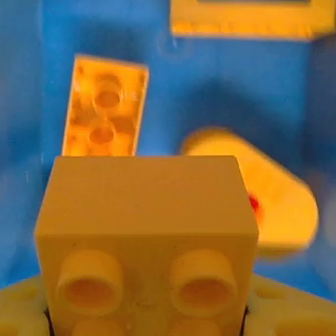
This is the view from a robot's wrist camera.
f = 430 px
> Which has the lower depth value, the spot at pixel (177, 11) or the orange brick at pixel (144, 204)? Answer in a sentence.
The nearer to the camera, of the spot at pixel (177, 11) and the orange brick at pixel (144, 204), is the orange brick at pixel (144, 204).
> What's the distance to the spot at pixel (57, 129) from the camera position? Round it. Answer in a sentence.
The spot at pixel (57, 129) sits 20cm from the camera.
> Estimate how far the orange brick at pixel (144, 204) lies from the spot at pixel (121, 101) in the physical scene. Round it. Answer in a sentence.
The direct distance between the spot at pixel (121, 101) and the orange brick at pixel (144, 204) works out to 12cm.
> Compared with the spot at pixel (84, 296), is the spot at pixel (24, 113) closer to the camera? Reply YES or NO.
NO
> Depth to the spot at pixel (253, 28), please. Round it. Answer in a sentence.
The range from the camera to the spot at pixel (253, 28) is 17cm.
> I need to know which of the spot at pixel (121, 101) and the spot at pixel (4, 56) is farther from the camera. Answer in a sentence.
For the spot at pixel (121, 101) versus the spot at pixel (4, 56), the deeper object is the spot at pixel (121, 101).
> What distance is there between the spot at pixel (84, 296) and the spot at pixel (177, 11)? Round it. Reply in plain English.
Straight-line distance, the spot at pixel (84, 296) to the spot at pixel (177, 11): 13cm.
